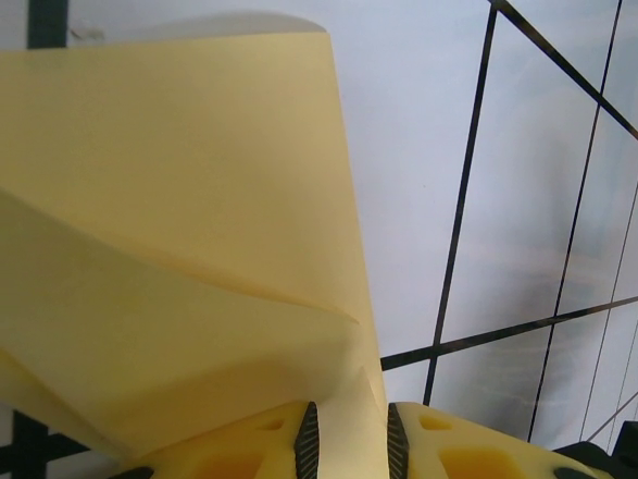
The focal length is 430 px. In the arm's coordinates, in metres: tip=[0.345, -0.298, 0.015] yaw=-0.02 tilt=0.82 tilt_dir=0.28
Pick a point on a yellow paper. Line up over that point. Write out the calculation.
Yellow paper: at (185, 294)
Where the gripper would land: (332, 409)
Error right in the image ≈ -0.032 m
Error up in the image ≈ 0.034 m
Image right, in the arm's axes = (cos(yaw), sin(yaw)) = (cos(-0.02), sin(-0.02)) = (1.000, -0.020)
Image up, in the arm's axes = (-sin(yaw), cos(yaw)) = (0.020, 1.000)
Move = error right × image right + error up × image up = -0.032 × (1.000, -0.020) + 0.034 × (0.020, 1.000) = (-0.031, 0.035) m
New position = tip + move = (0.345, -0.298) + (-0.031, 0.035) = (0.314, -0.263) m
Length of the move = √((-0.031)² + 0.035²) = 0.047 m
Lined up before the move (within 0.02 m)? 0.047 ≥ 0.02, so no
